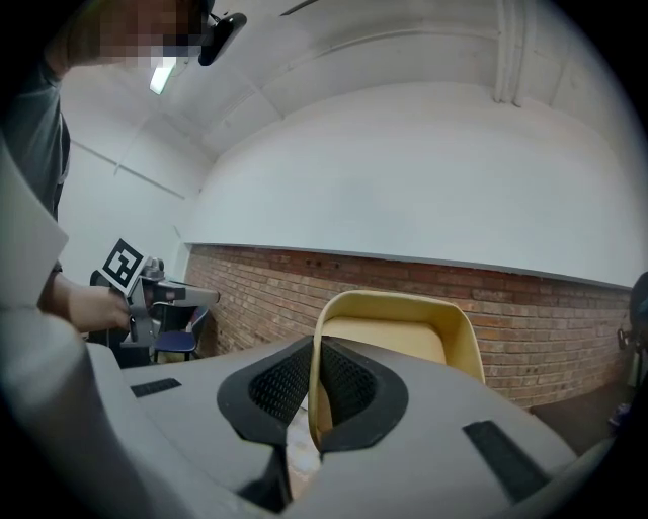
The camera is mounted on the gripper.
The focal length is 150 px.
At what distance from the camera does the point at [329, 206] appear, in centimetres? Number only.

81.9

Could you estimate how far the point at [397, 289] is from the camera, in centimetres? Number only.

69.5

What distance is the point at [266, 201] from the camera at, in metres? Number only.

1.087

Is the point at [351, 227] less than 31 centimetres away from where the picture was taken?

No

